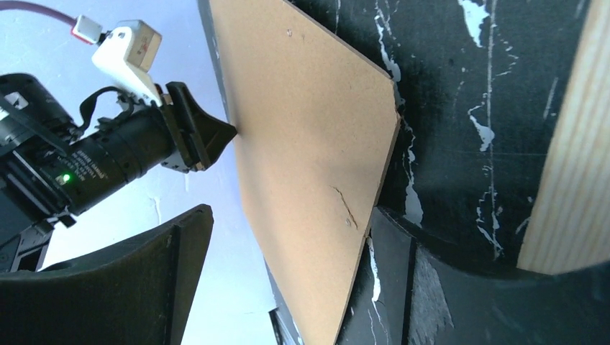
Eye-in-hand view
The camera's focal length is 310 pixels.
Depth-wise, along the approach, the brown board seen at column 310, row 93 lies in front of the fingers by 3 inches.
Aligning the TCP with the brown board seen at column 310, row 93 requires a shift to the right.
